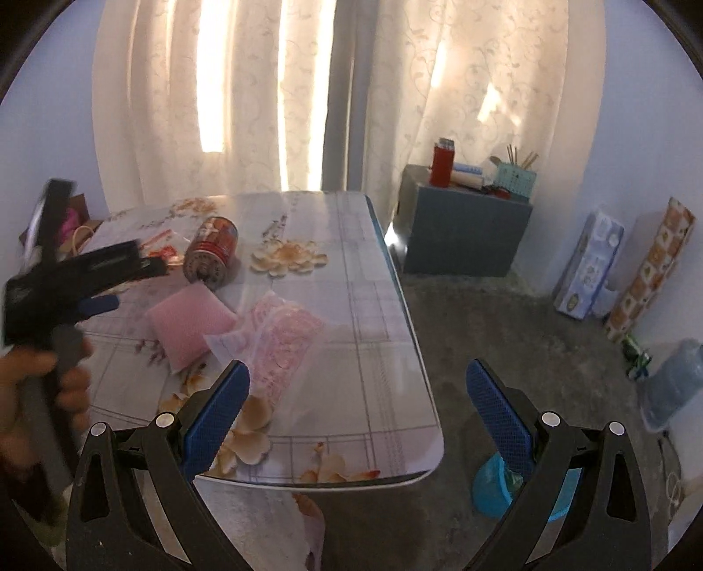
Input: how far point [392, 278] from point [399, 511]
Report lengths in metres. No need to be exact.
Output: around 0.48 metres
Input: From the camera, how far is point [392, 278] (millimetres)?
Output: around 320 millimetres
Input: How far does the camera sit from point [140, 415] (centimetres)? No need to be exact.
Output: around 15 centimetres
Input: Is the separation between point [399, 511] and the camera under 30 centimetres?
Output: no
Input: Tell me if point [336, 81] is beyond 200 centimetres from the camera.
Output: no
